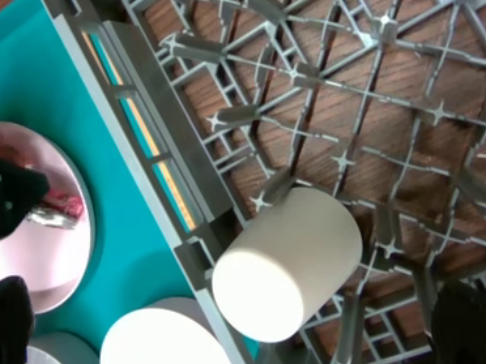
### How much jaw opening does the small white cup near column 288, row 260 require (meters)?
I'd put it at 0.063 m.

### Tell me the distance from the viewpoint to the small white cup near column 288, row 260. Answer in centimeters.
It's about 22.6 cm away.

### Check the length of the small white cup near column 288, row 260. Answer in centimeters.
I make the small white cup near column 288, row 260 about 10.4 cm.

